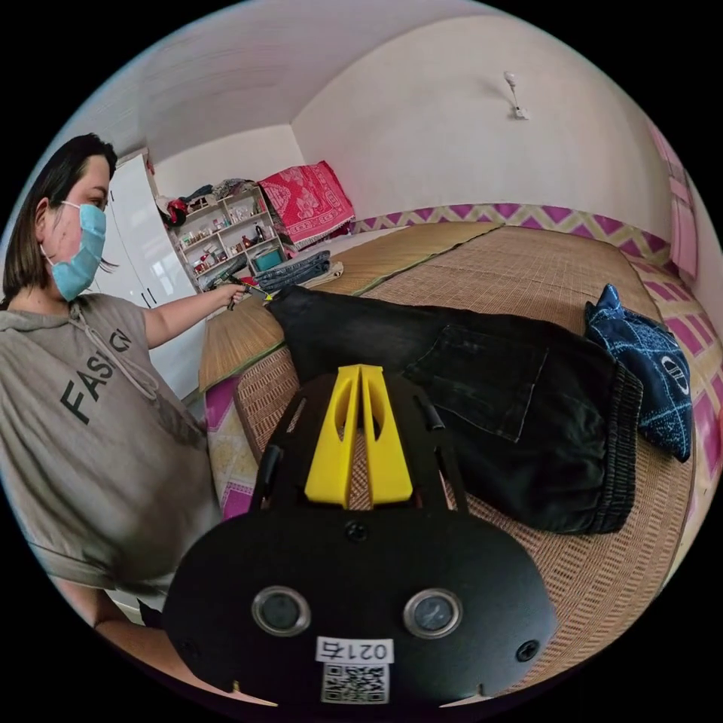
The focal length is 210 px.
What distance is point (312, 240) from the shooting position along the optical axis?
2590mm

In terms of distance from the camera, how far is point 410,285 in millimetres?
728

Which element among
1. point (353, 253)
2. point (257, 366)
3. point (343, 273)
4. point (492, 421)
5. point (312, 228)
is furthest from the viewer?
point (312, 228)

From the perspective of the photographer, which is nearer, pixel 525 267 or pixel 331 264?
pixel 525 267

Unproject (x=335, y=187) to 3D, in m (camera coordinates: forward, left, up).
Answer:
(2.419, 0.424, 2.590)

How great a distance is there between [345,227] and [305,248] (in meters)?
0.719

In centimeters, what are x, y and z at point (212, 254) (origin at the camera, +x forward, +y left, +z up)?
(225.8, 211.2, 155.8)

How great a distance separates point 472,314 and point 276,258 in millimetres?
3145

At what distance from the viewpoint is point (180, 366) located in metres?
2.060

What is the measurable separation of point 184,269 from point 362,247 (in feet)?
6.671

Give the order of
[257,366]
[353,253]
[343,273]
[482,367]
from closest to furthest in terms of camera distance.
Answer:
[482,367] → [257,366] → [343,273] → [353,253]

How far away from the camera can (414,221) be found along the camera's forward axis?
81.13 inches

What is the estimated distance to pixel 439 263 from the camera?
855 mm

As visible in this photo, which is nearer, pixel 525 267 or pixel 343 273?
pixel 525 267

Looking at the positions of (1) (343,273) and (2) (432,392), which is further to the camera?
(1) (343,273)

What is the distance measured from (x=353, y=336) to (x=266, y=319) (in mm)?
542

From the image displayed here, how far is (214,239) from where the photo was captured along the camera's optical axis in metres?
2.189

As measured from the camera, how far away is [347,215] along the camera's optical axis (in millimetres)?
2614

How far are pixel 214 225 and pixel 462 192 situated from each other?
3.090 meters

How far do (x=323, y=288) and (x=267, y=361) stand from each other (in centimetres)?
50.5

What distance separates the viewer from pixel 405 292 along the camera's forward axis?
0.693 m

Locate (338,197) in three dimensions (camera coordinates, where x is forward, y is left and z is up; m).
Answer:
(2.485, 0.378, 2.423)

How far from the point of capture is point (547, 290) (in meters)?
0.496
